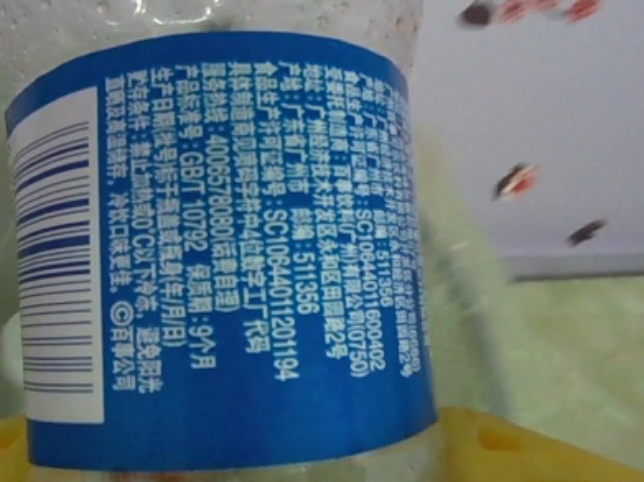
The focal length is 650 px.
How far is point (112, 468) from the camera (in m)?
0.06
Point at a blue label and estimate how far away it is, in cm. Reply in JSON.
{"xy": [218, 201], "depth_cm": 6.7}
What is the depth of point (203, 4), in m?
0.07
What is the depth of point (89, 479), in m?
0.07
